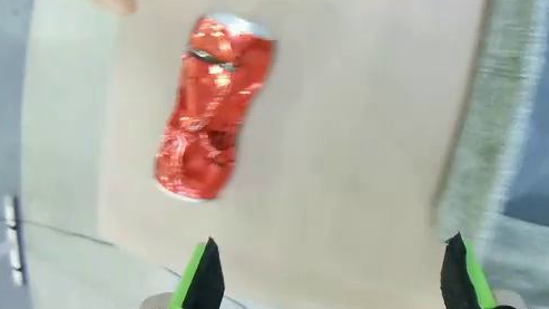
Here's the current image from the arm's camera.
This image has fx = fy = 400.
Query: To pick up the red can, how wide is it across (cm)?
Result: 4.8 centimetres
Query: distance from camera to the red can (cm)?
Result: 25.8 centimetres
